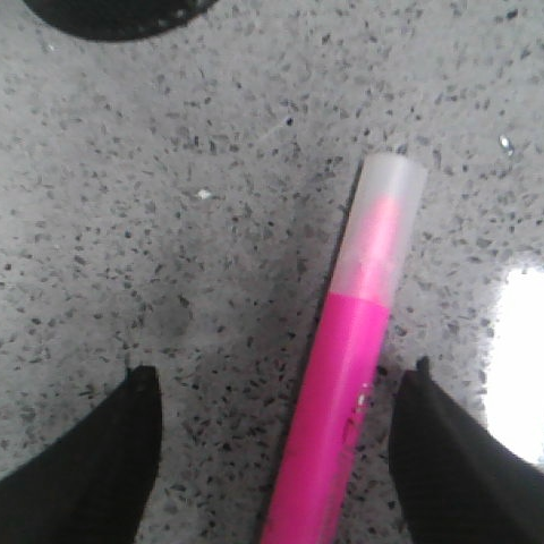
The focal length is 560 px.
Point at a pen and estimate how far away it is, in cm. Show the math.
Location: (315, 469)
Edges: (313, 344), (376, 361)
Apparent size = √((376 - 313)² + (361 - 344)²) = 65 px
True size ≈ 1.5 cm
Depth = focal length × true size / apparent size = 560 × 1.5 / 65 = 12.9 cm
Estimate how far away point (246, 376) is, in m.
0.144
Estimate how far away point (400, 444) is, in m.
0.108
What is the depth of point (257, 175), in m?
0.151
